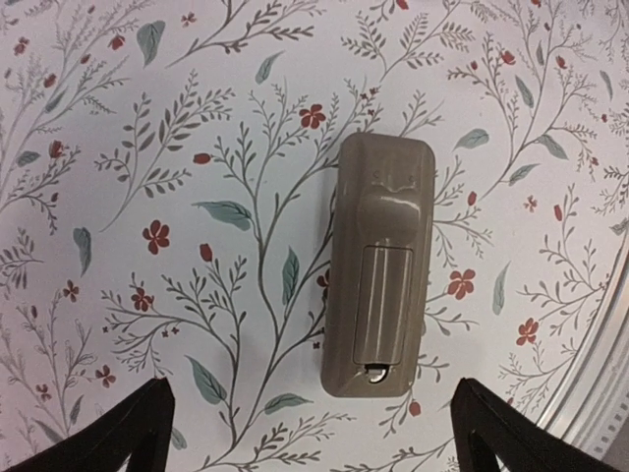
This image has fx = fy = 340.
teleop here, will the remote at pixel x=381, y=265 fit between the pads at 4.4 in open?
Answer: yes
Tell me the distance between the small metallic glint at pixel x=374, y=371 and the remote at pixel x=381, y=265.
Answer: approximately 2 in
